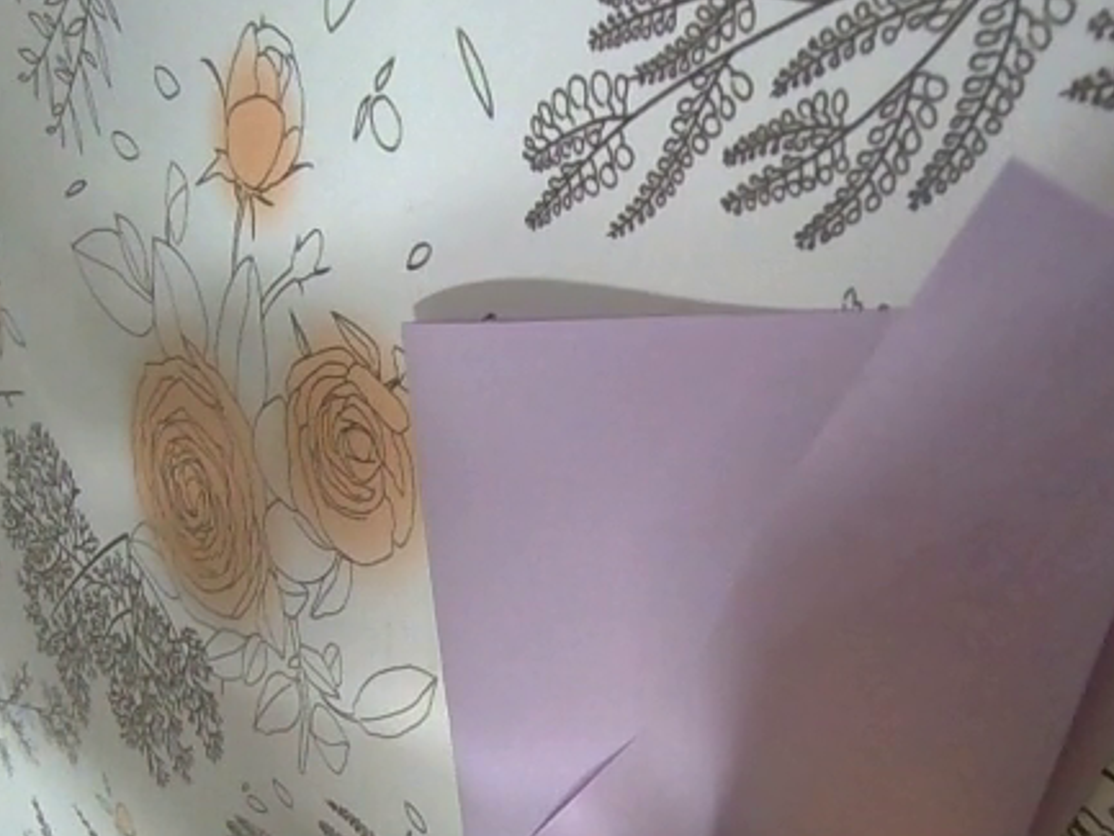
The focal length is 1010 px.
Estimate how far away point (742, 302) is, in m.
0.08
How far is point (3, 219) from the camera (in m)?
0.17
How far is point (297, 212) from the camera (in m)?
0.11
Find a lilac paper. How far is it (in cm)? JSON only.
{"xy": [858, 739], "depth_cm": 7.9}
